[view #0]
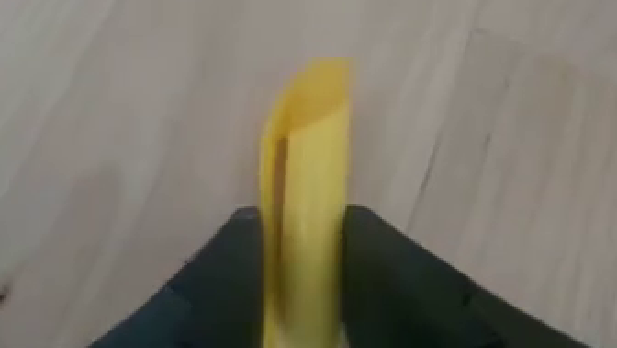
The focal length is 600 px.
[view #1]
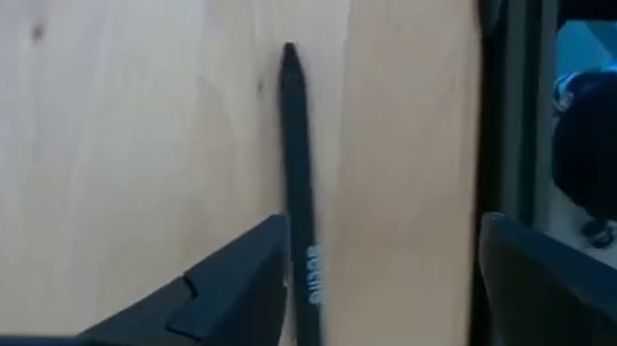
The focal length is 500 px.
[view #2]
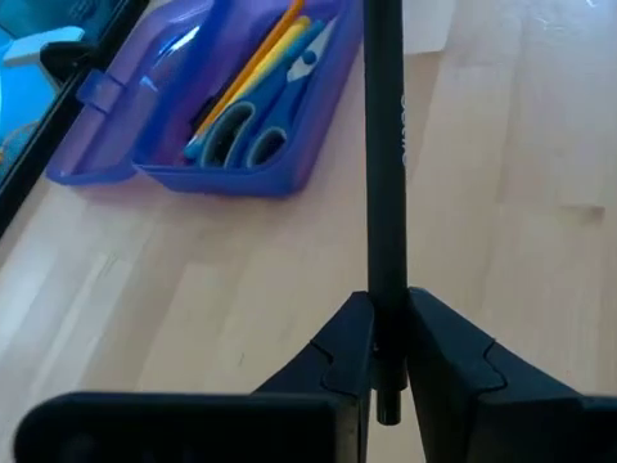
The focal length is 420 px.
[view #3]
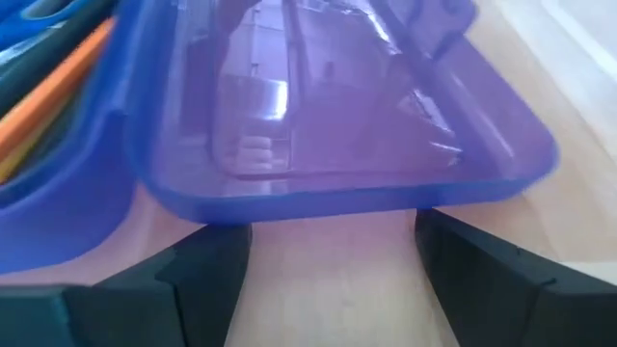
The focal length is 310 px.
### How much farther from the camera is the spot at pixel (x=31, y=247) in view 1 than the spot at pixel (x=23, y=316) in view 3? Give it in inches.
4.5 in

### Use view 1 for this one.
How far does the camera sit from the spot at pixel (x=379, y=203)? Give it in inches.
6.4 in

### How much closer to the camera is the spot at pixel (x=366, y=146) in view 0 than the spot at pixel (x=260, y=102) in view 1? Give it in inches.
2.0 in

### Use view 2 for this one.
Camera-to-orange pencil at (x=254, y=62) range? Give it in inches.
13.0 in

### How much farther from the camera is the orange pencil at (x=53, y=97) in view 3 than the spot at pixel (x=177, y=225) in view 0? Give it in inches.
1.2 in

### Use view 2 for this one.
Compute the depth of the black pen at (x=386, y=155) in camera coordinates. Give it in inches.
3.4 in

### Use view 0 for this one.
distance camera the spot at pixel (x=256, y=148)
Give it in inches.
4.1 in

